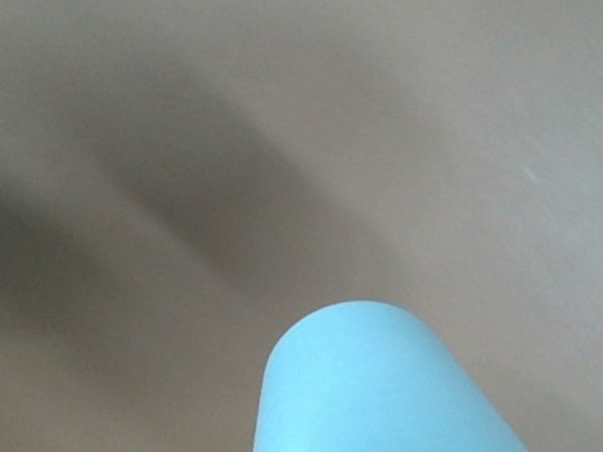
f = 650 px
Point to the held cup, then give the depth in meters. <384, 419>, 0.129 meters
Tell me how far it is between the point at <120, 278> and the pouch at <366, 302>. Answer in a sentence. No pouch in view, so I can't say.
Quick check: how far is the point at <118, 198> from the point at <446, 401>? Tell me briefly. Approximately 0.286 meters.
